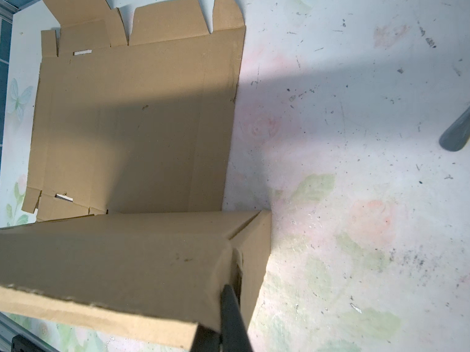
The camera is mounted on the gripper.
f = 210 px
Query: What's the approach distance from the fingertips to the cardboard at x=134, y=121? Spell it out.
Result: twenty-nine centimetres
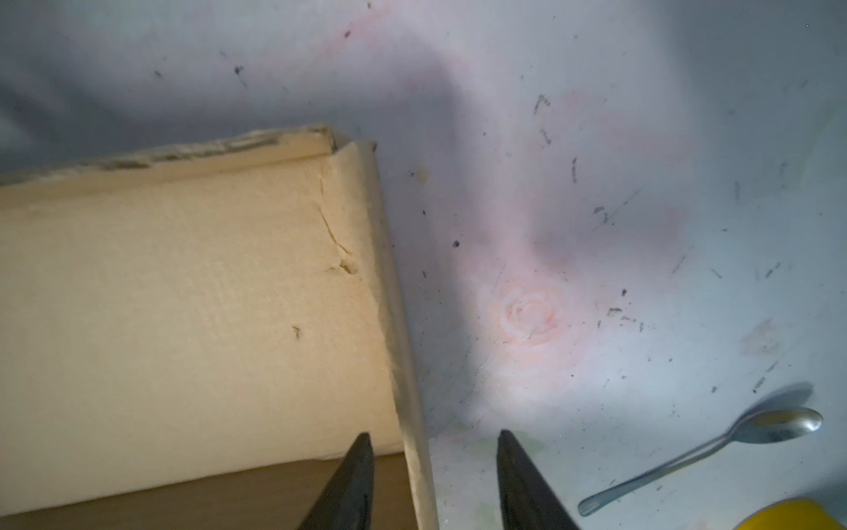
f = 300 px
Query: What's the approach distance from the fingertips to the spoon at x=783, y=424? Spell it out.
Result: seven centimetres
